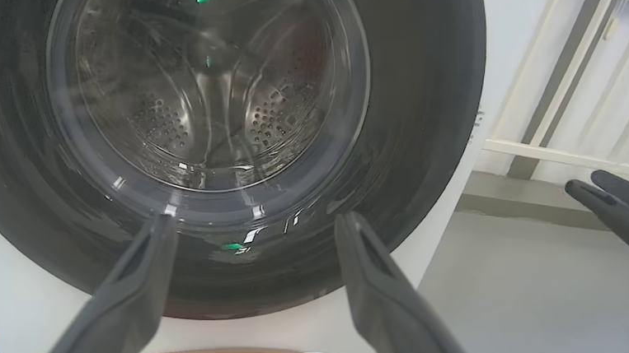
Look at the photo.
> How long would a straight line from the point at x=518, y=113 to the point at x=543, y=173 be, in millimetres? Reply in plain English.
The point at x=543, y=173 lies at a distance from the point at x=518, y=113 of about 351 mm.
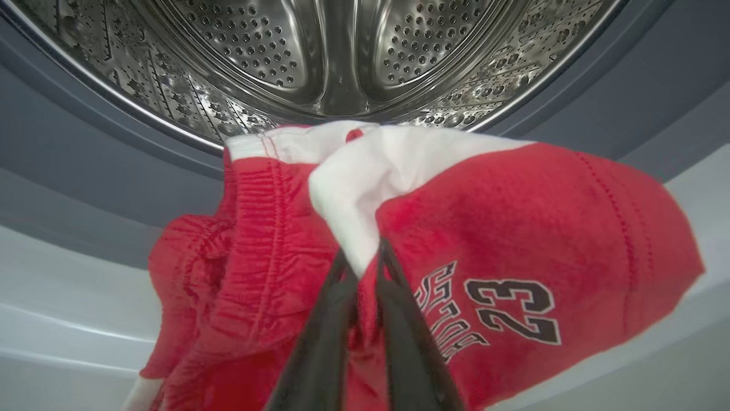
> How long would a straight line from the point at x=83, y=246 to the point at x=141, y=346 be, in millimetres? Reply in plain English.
The point at x=141, y=346 lies at a distance from the point at x=83, y=246 of about 79 mm.
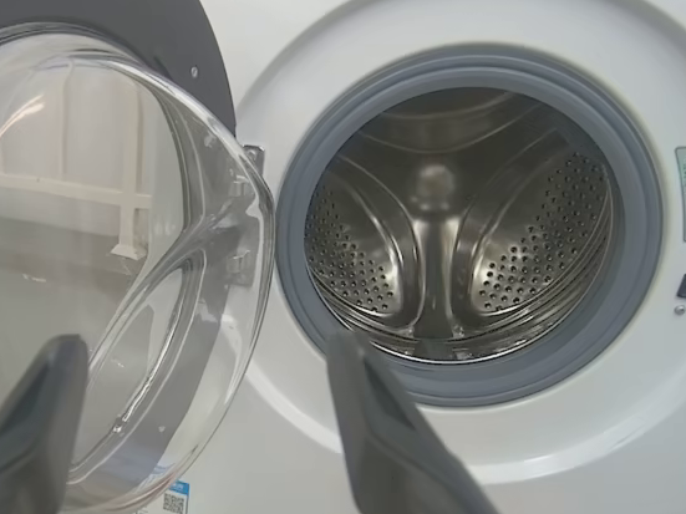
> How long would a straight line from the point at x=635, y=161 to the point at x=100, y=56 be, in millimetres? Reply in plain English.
The point at x=100, y=56 lies at a distance from the point at x=635, y=161 of about 446 mm.
